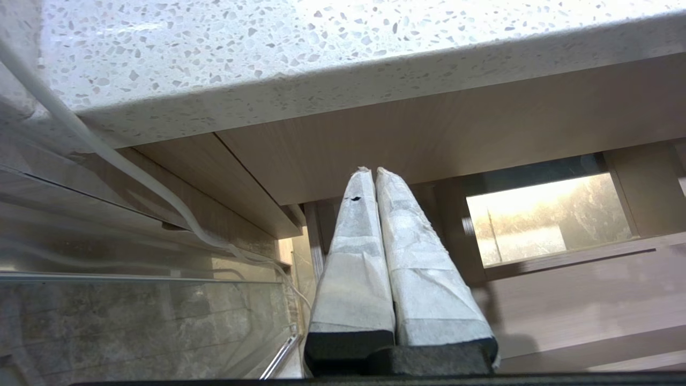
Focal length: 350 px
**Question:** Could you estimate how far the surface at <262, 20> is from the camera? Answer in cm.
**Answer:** 18.8

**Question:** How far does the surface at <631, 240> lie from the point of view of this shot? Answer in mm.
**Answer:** 660

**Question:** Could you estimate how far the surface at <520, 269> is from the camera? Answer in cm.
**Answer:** 63.8

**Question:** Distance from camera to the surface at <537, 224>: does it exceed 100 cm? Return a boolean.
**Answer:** false

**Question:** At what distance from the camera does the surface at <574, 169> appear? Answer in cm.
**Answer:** 70.4

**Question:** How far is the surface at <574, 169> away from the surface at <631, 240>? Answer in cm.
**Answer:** 16.7

